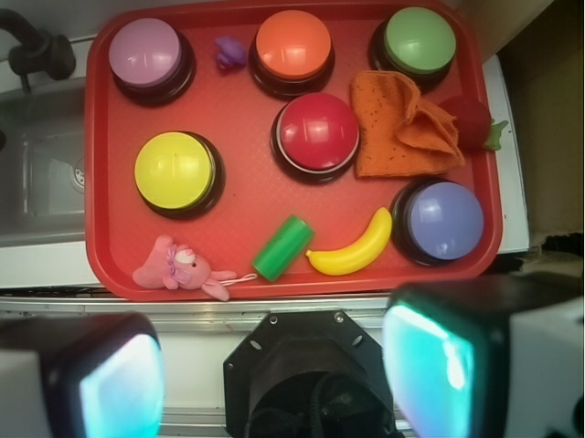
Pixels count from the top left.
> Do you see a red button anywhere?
Yep.
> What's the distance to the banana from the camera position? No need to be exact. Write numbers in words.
Two hundred eighty-three millimetres.
